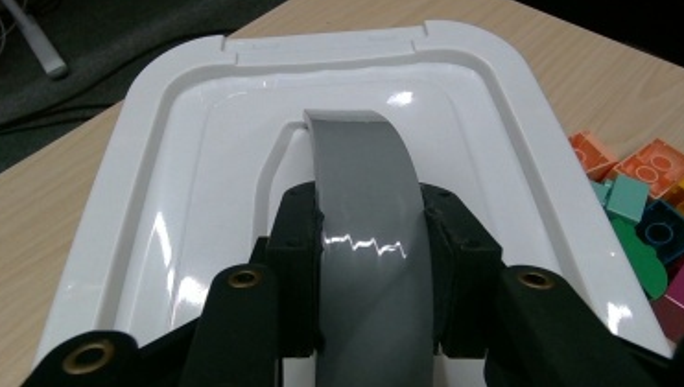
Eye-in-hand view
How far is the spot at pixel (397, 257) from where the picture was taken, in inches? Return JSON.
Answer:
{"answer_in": 3.4}
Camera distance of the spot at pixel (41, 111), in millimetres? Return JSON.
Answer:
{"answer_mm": 1318}
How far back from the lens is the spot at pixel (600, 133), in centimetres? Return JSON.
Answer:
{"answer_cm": 32.1}
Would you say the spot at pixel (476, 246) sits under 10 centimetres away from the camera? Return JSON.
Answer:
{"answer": true}
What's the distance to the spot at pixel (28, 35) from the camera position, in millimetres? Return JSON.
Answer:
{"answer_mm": 1505}
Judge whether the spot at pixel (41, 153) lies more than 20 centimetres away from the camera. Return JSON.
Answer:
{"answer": true}
